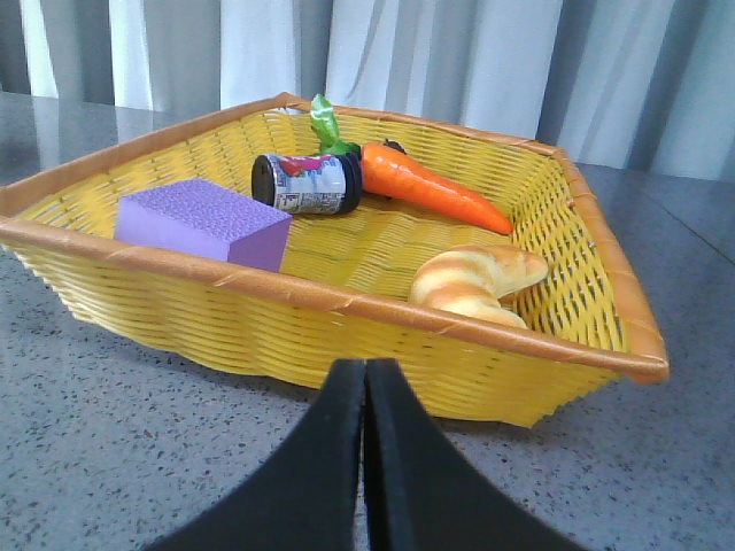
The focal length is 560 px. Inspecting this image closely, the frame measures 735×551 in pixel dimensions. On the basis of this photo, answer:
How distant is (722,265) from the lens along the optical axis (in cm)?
49.2

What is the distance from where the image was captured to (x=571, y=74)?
0.712 m

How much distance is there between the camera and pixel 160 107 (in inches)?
28.78

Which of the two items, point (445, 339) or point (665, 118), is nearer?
point (445, 339)

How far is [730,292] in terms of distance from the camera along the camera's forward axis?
44.5cm

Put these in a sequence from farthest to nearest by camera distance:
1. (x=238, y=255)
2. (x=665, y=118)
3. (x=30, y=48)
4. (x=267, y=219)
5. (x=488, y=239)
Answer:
(x=665, y=118)
(x=30, y=48)
(x=488, y=239)
(x=267, y=219)
(x=238, y=255)

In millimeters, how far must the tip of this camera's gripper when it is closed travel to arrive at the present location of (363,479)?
12

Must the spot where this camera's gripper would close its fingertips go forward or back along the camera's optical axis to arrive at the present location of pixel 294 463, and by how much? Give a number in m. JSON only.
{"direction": "back", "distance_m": 0.041}

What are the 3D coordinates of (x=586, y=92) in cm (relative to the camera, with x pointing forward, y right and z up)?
(71.1, 27.8, 21.2)

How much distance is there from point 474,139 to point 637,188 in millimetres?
253

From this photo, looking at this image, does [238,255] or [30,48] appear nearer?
[238,255]

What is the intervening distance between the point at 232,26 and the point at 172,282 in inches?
21.63

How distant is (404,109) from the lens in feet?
2.401

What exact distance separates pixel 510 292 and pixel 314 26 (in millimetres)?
486

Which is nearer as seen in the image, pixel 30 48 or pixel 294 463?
pixel 294 463

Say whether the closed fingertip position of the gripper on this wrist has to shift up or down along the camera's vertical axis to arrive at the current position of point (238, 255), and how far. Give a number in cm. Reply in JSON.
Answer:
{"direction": "up", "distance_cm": 3.5}

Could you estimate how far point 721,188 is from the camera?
711 millimetres

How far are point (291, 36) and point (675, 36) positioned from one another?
0.465 metres

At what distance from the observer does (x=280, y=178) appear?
42.1 cm

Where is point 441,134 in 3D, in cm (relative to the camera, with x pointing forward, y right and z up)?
(54.7, 7.5, 12.3)

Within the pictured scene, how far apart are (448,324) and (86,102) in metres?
0.671

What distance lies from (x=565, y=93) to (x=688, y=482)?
1.869 feet

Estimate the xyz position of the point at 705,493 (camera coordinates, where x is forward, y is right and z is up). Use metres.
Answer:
(0.258, 0.155, -0.105)

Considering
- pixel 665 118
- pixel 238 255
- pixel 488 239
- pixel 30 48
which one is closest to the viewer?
pixel 238 255

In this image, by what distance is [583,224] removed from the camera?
358 mm

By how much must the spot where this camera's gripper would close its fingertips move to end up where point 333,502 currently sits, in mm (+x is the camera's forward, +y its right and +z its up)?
(-51, -6, 4)

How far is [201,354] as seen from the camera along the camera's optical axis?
0.262m
